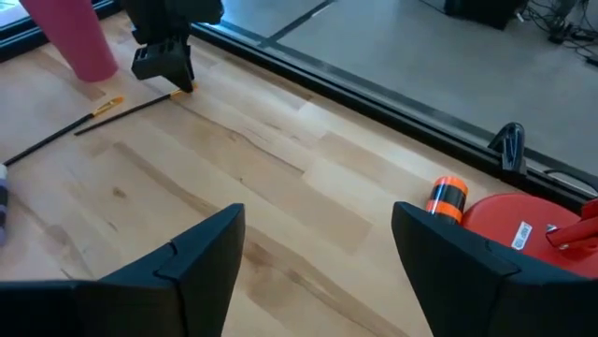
Prompt: Is it the point at (107, 89) or the point at (254, 23) that's closer to the camera?
Options: the point at (254, 23) | the point at (107, 89)
Response: the point at (107, 89)

Prompt: The point at (303, 260) vs the point at (73, 69): is the first one nearer the camera?
Options: No | Yes
Response: Yes

Prompt: In this picture, how far from the camera is the point at (228, 100)?
Options: 30.2 in | 9.7 in | 5.5 in | 17.1 in
Response: 17.1 in

